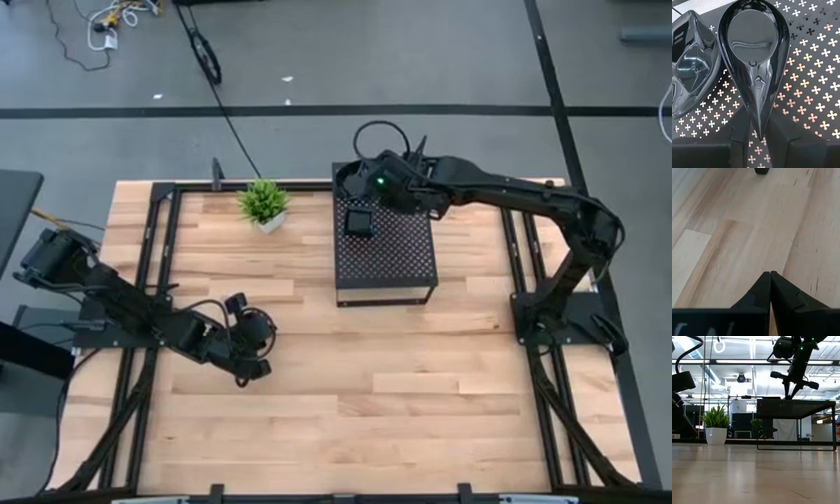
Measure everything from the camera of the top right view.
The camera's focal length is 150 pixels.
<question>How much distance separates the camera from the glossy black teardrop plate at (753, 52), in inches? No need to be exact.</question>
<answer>4 inches.</answer>
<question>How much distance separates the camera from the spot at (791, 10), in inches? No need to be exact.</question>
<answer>6 inches.</answer>
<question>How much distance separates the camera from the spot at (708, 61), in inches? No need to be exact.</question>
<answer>6 inches.</answer>
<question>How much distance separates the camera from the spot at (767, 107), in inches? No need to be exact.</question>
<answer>3 inches.</answer>
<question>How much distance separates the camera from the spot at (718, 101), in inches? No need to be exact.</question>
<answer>7 inches.</answer>
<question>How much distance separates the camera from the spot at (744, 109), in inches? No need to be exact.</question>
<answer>4 inches.</answer>
